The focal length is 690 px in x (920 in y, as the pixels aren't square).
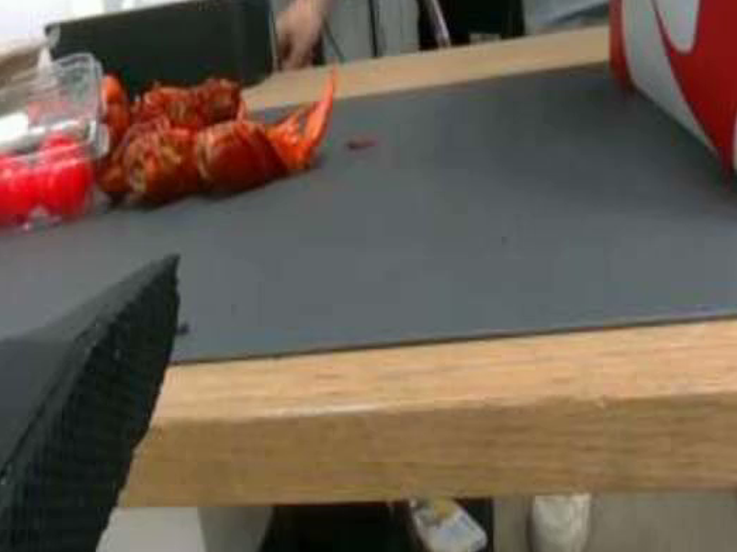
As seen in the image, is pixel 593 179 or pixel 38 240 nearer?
pixel 593 179

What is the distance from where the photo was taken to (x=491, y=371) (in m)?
0.18

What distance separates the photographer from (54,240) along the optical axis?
1.163 feet

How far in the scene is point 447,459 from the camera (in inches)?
6.75

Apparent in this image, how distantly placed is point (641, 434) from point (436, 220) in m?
0.14

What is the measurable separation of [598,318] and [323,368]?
0.254 feet

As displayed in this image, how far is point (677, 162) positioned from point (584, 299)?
0.12m

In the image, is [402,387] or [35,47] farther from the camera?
[35,47]

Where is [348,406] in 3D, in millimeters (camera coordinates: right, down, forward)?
(-5, 25, 176)

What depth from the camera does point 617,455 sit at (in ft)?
0.53

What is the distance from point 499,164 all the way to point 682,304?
16.3cm

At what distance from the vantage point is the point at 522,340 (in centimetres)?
18.6

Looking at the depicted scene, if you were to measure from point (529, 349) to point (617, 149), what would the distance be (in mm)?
169

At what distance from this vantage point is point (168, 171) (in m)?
0.37

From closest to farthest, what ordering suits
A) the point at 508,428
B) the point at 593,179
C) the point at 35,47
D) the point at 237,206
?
the point at 508,428
the point at 593,179
the point at 237,206
the point at 35,47

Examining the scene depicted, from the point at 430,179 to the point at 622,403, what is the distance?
0.621 feet

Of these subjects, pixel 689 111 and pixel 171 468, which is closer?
pixel 171 468

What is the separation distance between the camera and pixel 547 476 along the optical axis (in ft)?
0.55

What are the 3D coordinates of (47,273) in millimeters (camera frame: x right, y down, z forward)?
(-144, -1, 313)

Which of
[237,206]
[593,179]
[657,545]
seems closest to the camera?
[593,179]

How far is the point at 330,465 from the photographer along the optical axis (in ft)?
0.59

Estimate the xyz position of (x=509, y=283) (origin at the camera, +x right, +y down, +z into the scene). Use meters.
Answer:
(0.045, 0.002, 0.217)

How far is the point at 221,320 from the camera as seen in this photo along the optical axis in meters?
0.23
